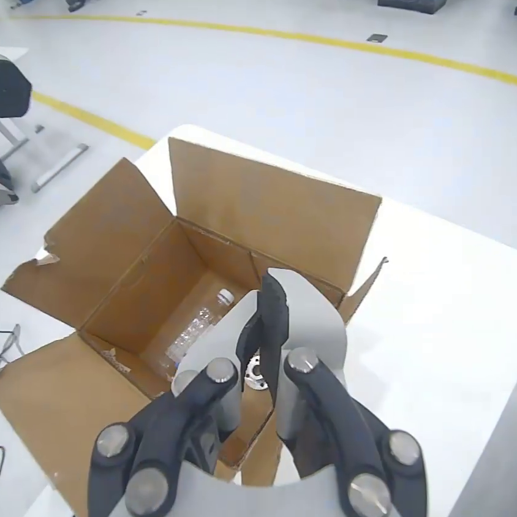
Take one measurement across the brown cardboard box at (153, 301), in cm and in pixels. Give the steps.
True size ≈ 42.4 cm
Edge pixels: (5, 415), (314, 179)
Size in pixels = √((314 − 5)² + (415 − 179)²) = 389 px
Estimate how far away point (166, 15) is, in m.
2.80
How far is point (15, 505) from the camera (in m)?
1.06
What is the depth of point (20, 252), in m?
1.68
